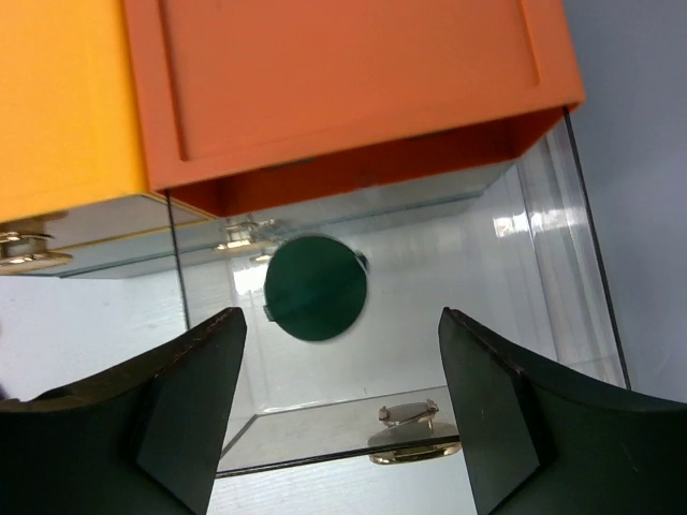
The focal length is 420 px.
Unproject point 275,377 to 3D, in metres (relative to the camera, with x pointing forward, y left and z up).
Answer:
(0.380, 0.058, -0.109)

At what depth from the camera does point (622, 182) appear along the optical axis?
355 millimetres

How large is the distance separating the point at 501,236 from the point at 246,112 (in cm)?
27.9

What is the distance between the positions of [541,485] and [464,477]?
1.084 feet

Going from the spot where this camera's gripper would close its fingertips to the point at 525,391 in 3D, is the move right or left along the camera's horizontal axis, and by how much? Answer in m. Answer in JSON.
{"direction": "right", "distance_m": 0.035}

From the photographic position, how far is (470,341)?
0.11m

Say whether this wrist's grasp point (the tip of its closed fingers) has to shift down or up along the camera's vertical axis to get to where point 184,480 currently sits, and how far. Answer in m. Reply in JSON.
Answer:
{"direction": "down", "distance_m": 0.030}

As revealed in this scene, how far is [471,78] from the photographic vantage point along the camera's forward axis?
0.490 ft

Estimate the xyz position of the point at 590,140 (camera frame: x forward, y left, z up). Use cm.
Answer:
(36.4, -21.9, 10.1)

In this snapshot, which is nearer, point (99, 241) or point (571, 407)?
point (571, 407)

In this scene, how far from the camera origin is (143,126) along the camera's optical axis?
160 mm

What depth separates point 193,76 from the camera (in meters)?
0.16

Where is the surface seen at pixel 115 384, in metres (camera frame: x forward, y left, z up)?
(0.079, 0.042, -0.024)

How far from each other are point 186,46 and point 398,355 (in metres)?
0.29

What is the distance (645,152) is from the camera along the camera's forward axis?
34.8cm

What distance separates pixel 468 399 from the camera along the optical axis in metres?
0.11

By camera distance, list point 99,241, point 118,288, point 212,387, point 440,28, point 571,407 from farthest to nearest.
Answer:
point 118,288 → point 99,241 → point 440,28 → point 212,387 → point 571,407

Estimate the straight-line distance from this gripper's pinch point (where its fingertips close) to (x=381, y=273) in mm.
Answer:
233

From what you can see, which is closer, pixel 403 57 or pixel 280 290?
pixel 403 57

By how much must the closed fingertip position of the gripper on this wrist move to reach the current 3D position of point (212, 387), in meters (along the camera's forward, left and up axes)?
(-0.035, 0.035, -0.015)

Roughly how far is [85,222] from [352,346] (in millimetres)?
246

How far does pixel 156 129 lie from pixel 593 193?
357mm

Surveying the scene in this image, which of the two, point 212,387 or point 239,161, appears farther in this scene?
point 239,161

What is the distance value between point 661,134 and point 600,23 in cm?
10.8

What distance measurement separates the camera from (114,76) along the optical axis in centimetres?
16.2

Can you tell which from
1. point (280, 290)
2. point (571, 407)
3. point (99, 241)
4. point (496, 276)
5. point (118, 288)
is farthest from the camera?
point (118, 288)

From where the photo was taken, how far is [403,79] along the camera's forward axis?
15.2cm
